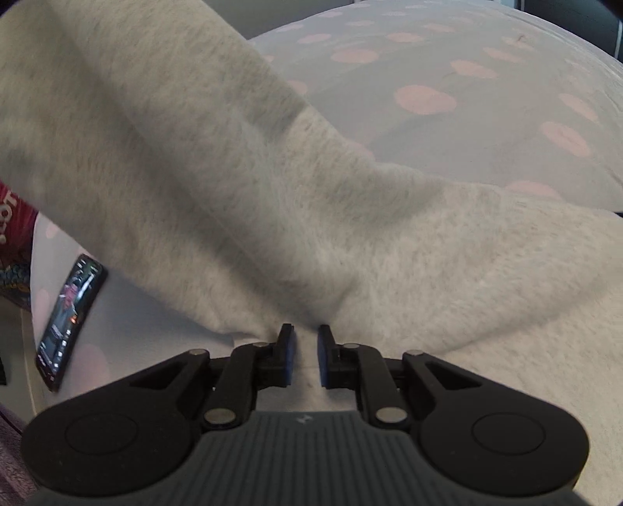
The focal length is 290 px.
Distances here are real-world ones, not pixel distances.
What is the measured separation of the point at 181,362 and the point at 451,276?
12.8 centimetres

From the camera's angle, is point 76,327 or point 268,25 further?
point 268,25

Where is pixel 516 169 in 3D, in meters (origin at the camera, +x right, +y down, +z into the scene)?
(0.179, -0.081, 0.194)

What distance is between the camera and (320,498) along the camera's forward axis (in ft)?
0.116

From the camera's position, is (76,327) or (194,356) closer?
(194,356)

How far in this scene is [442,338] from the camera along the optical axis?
126mm

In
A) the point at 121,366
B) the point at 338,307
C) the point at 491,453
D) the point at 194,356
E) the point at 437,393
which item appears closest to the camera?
the point at 491,453

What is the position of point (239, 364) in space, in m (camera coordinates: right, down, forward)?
(-0.020, 0.030, 0.083)

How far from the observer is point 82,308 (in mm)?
221

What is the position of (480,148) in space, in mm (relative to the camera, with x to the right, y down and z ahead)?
(153, -102, 212)

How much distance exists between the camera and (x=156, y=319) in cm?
20.3

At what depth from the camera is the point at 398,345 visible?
0.129 meters

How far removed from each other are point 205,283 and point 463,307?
0.133 meters

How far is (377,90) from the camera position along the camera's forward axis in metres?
0.285

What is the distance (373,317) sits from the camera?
13.7cm

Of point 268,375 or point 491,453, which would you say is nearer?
point 491,453

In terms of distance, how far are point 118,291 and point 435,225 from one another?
26.5 centimetres

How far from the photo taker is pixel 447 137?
0.738 feet

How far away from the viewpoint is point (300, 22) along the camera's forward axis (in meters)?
0.560

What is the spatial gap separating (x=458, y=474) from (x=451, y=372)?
0.042m

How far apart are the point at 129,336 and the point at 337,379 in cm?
19.3

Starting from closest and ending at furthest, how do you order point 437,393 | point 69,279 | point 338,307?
point 437,393, point 338,307, point 69,279

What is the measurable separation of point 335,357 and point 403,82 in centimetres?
33.0
